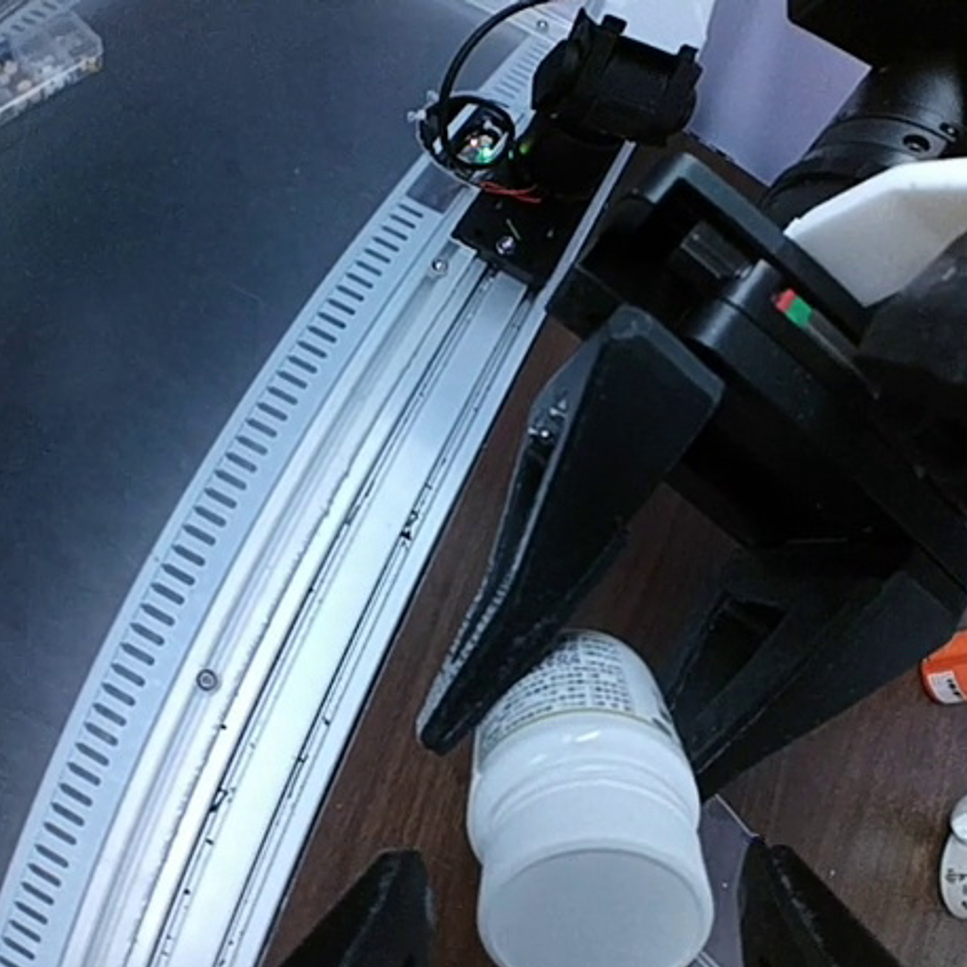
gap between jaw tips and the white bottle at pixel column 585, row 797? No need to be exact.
1 in

